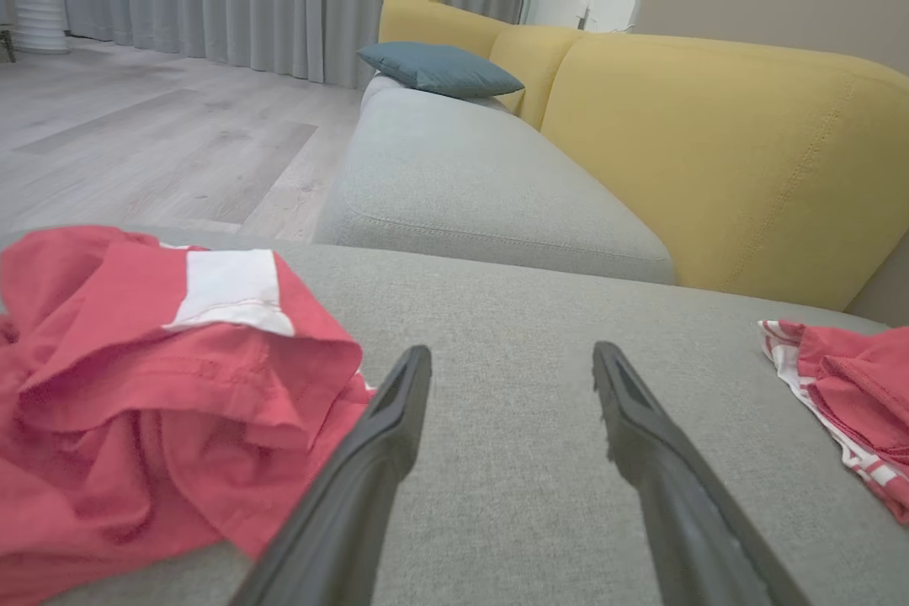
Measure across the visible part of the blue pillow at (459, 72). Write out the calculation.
Physical size ≈ 65.1 cm
Endpoints: (358, 51), (523, 86)
Size in the image = sqrt((523 - 358)^2 + (86 - 51)^2) = 169 px
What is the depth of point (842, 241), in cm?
61.8
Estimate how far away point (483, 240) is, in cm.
56.0
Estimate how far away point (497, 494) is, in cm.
18.9
